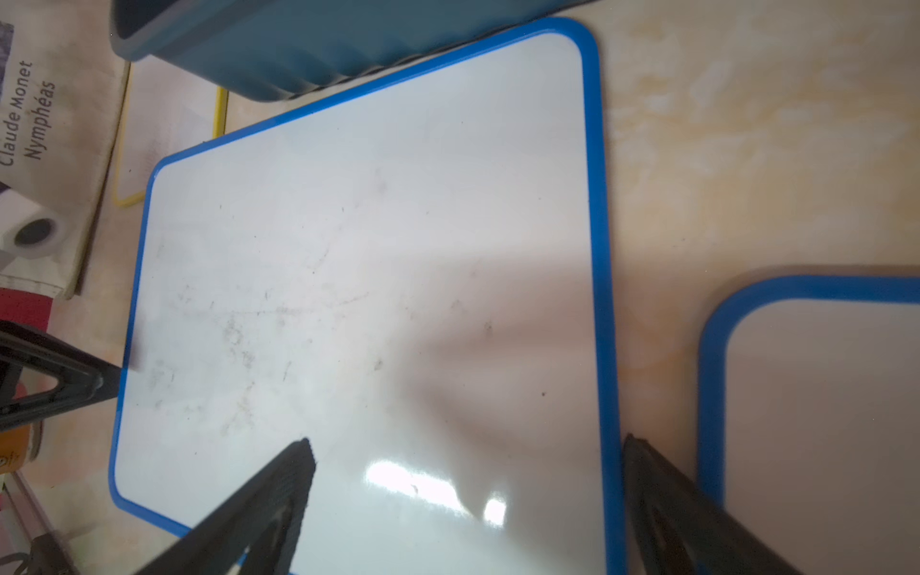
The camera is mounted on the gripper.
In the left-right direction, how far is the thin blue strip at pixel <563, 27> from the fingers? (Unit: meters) 0.038 right
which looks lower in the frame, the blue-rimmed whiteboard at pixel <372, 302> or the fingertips the fingertips
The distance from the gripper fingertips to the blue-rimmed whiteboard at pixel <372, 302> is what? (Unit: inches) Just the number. 3.2
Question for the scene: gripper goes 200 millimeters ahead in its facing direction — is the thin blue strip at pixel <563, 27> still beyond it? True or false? false
